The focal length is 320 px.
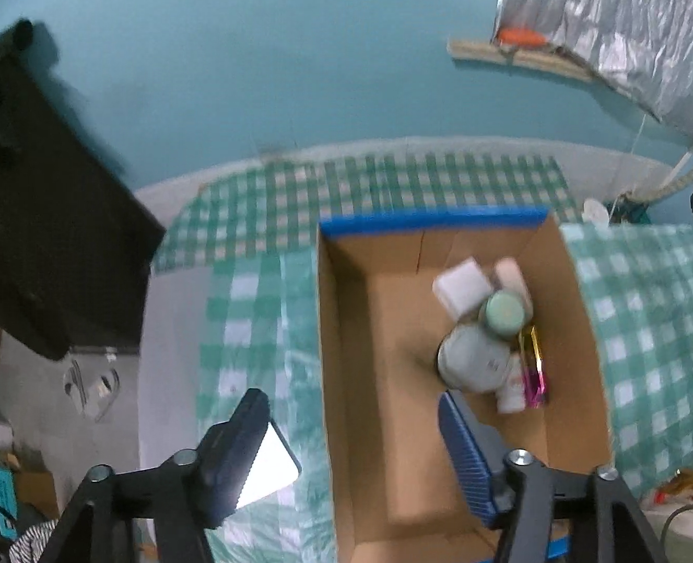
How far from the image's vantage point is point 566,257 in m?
0.239

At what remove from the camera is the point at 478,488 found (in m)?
0.068

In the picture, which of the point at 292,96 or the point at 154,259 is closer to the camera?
the point at 292,96

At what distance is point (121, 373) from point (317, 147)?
1193mm

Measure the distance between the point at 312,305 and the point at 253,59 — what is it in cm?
60.3

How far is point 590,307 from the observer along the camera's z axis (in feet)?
1.053

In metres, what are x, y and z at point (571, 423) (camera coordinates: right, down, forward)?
(0.213, 0.128, 0.224)

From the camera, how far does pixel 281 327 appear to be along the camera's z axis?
354 millimetres

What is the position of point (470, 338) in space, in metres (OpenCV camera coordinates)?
(0.115, 0.051, 0.276)

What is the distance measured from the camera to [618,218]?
3.279ft

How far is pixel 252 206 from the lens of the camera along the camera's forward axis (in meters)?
0.876

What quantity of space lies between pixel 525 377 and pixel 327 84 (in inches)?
28.65

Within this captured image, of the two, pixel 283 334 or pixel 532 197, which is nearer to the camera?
pixel 283 334

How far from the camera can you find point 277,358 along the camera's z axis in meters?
0.340

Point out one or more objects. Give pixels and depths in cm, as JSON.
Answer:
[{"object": "open cardboard box", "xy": [395, 374], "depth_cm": 31.8}, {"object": "white round bottle", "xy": [467, 358], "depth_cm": 26.9}, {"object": "white flat card", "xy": [270, 468], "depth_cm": 28.5}, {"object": "green-lidded jar", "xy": [503, 311], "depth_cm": 26.9}, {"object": "white carton", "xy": [461, 283], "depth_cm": 32.3}, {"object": "small white bottle", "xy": [511, 391], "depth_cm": 26.8}]

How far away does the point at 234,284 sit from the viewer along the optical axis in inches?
15.12

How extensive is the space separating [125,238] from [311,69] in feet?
2.519

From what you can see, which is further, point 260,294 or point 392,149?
point 392,149
